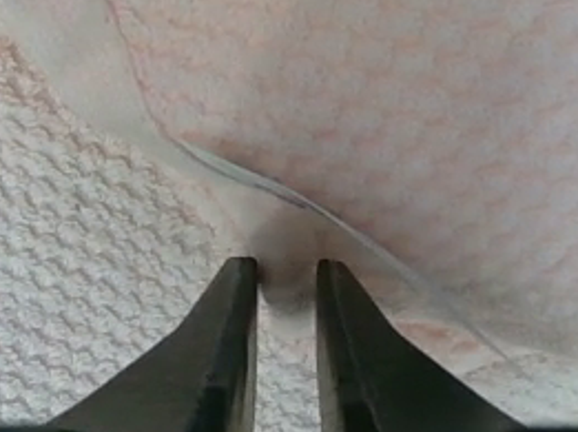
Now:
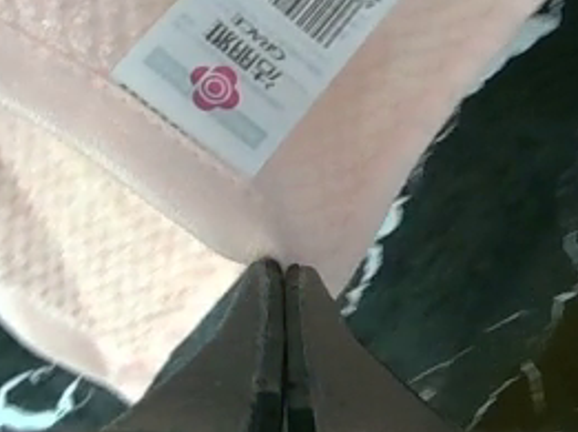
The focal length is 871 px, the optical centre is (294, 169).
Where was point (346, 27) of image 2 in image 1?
out of view
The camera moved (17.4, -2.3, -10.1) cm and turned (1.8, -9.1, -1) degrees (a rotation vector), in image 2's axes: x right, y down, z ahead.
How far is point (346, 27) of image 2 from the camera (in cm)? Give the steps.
Match in image 1: out of view, so can't triangulate
Depth by eye ≈ 16.2 cm
